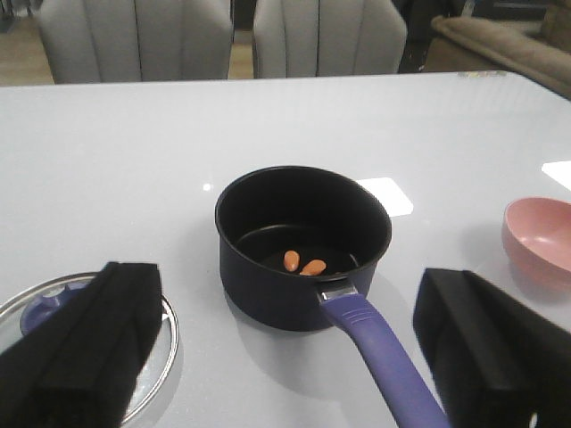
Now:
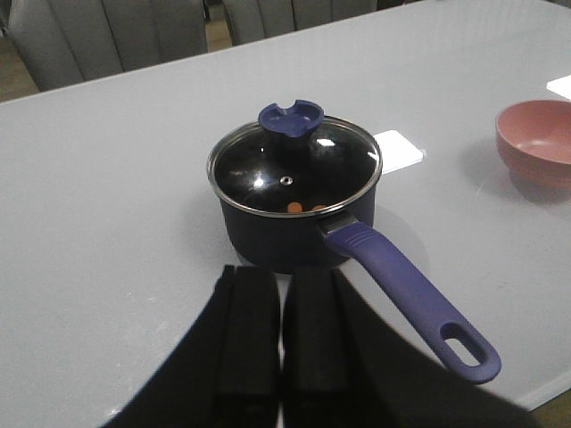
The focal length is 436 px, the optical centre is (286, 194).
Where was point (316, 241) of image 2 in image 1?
[310, 303]
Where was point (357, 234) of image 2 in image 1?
[356, 310]
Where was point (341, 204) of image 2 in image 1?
[344, 275]
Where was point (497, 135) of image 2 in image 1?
[504, 225]
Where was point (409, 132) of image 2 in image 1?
[415, 201]
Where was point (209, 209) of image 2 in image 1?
[203, 242]
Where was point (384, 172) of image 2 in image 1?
hidden
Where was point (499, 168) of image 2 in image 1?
[499, 256]
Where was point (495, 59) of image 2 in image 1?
[507, 144]
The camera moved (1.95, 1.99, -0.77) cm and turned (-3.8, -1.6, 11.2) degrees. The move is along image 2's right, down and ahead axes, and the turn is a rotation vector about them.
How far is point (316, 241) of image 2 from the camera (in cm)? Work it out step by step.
Match in image 1: (310, 303)
Lens distortion: small
With the camera's turn undone = (310, 303) rotated by (3.8, 1.6, -11.2) degrees = (339, 265)
Shift in y = 265 - 241 = 24 px
Pixels from centre = 265 - 194 = 71 px
Depth = (focal length * move down - pixels from centre * move ahead) / shift = (436 * 1.99 - 71 * (-0.77)) / 24 = (867.64 - (-54.67)) / 24 = 922.31 / 24 = 38.4 cm
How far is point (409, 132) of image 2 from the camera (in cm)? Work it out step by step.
Match in image 1: (415, 201)
Lens distortion: small
With the camera's turn undone = (415, 201) rotated by (3.8, 1.6, -11.2) degrees = (425, 145)
Shift in x = 425 - 409 = 16 px
Pixels from centre = 425 - 286 = 139 px
Depth = (focal length * move right - pixels from centre * move ahead) / shift = (436 * 1.95 - 139 * (-0.77)) / 16 = (850.2 - (-107.03)) / 16 = 957.23 / 16 = 59.8 cm
